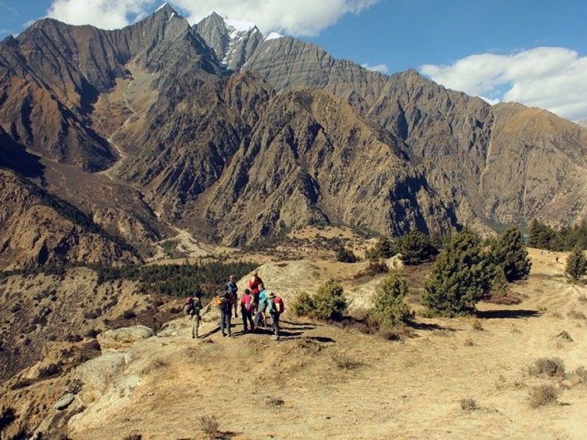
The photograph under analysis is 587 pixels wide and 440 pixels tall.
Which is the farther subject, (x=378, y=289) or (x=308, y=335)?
(x=378, y=289)

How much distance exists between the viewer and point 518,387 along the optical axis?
61.3 feet

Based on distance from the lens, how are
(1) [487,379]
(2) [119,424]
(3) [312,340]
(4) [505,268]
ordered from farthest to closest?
(4) [505,268]
(3) [312,340]
(1) [487,379]
(2) [119,424]

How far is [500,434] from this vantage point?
1378 cm

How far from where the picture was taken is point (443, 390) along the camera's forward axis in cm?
1906

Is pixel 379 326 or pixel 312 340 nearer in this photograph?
pixel 312 340

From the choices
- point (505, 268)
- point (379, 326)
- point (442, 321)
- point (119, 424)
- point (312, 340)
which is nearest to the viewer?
point (119, 424)

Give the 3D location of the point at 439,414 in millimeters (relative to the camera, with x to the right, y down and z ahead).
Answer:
(4957, 6656, 15754)

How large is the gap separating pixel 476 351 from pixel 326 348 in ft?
29.8

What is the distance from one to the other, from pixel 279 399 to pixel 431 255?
4585 cm

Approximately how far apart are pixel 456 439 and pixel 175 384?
11.8m

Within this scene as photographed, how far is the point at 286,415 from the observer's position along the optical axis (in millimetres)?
16259

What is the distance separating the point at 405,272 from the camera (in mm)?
55952

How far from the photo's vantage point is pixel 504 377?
825 inches

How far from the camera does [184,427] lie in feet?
51.2

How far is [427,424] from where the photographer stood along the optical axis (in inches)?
588

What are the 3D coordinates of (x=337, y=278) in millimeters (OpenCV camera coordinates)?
(5323, 7042, 55344)

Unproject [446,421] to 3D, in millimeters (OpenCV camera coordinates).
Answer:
(4950, 6570, 15019)

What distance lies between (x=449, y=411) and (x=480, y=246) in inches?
1106

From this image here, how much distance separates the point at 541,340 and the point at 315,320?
1475 cm

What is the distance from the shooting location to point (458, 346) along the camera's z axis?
27.3 m

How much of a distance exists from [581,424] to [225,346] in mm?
15404

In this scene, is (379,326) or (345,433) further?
(379,326)
